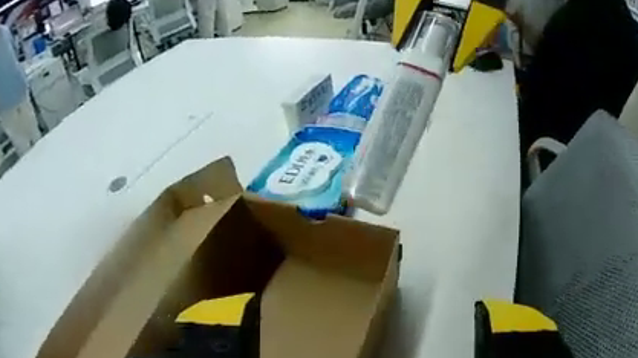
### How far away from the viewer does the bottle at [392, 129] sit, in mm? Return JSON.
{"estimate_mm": 168}

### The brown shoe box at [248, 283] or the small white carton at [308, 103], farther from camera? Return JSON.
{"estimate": "small white carton"}

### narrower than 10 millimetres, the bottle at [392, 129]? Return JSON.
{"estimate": false}

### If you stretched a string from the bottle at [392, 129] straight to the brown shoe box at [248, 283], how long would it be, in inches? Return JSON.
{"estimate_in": 9.3}

